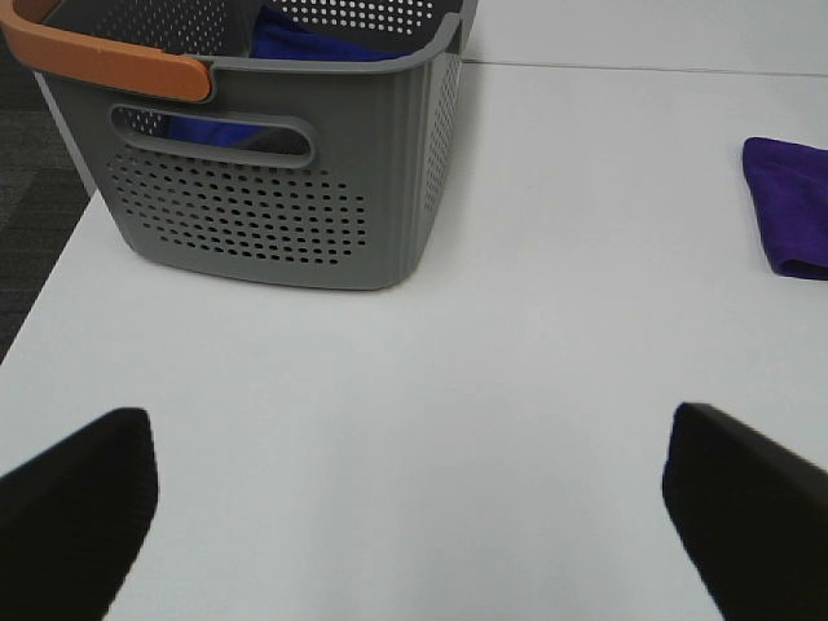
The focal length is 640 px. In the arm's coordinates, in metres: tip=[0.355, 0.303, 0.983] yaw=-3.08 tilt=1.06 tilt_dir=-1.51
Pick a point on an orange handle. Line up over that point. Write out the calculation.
Orange handle: at (117, 57)
Going straight down, the gripper lands: below the image
Error right in the image ≈ -0.147 m
Error up in the image ≈ 0.245 m
Image right, in the arm's axes = (cos(yaw), sin(yaw)) = (cos(-3.08), sin(-3.08)) = (-0.998, -0.062)
Image up, in the arm's axes = (-sin(yaw), cos(yaw)) = (0.062, -0.998)
Move = error right × image right + error up × image up = -0.147 × (-0.998, -0.062) + 0.245 × (0.062, -0.998) = (0.162, -0.235) m
Target = tip + move = (0.355, 0.303) + (0.162, -0.235) = (0.517, 0.068) m
Length of the move = √(0.162² + (-0.235)²) = 0.285 m
Lined up to begin with (within 0.02 m)? 0.285 ≥ 0.02, so no
